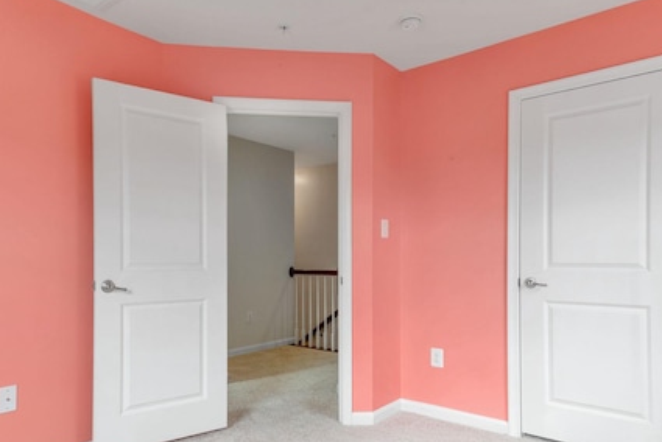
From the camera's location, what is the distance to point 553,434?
2444 mm

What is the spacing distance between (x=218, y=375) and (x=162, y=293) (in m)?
0.62

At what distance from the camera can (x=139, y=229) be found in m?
2.41

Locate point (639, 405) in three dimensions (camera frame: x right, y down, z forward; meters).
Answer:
(1.57, 0.95, 2.20)

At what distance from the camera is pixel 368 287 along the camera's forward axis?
2.83 meters

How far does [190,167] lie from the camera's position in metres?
2.63

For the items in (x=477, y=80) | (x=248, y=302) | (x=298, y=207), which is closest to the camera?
(x=477, y=80)

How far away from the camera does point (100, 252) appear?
7.48 feet

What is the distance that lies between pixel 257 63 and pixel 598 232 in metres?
2.22

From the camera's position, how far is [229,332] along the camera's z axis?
4.77 metres

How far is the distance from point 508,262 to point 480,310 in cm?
36

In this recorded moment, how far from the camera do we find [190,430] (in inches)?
97.6

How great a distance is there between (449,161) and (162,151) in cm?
178

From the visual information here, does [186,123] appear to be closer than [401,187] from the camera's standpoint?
Yes

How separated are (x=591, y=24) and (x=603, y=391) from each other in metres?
1.97

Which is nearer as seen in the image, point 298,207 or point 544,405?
point 544,405

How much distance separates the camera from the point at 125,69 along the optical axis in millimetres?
2621

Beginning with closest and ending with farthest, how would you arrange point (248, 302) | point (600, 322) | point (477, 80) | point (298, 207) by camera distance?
point (600, 322) → point (477, 80) → point (248, 302) → point (298, 207)

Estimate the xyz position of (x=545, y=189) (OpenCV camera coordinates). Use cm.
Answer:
(122, -17, 257)

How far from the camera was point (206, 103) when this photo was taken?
106 inches

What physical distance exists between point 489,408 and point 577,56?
82.3 inches

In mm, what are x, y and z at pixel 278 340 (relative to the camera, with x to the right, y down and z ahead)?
(-660, 1487, 5344)

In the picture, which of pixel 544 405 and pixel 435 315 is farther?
pixel 435 315
